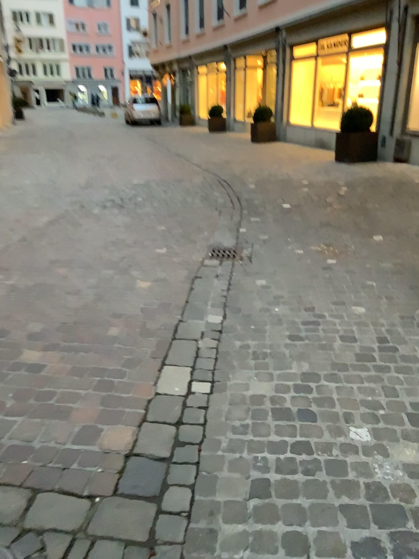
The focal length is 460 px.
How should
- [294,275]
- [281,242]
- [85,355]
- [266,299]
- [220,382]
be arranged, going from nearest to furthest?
[220,382]
[85,355]
[266,299]
[294,275]
[281,242]

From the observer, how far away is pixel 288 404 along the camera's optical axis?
206 centimetres

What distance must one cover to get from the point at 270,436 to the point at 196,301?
144cm

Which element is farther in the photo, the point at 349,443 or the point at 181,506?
the point at 349,443

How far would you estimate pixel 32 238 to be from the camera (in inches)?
172

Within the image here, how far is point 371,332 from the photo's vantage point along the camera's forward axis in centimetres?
272

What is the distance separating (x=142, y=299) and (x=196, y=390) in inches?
45.0

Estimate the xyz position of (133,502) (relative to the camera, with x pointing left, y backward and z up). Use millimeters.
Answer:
(252, -1536, -764)

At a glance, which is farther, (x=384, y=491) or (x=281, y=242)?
(x=281, y=242)

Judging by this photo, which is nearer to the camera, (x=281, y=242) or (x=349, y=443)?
(x=349, y=443)

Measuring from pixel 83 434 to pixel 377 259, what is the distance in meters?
2.96

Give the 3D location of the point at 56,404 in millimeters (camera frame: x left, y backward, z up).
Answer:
(677, -2049, -582)

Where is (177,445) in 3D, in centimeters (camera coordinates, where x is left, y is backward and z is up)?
(13, -183, -68)

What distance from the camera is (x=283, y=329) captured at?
2770 mm

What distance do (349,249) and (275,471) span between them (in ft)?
9.51

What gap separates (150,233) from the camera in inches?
181

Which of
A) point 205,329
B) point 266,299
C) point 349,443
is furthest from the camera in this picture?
point 266,299

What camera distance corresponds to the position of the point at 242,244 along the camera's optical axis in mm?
4352

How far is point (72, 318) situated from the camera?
2879mm

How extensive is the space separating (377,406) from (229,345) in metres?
0.88

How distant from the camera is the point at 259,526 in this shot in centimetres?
147

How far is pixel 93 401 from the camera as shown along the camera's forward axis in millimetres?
2070

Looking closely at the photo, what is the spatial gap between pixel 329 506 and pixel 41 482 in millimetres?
993
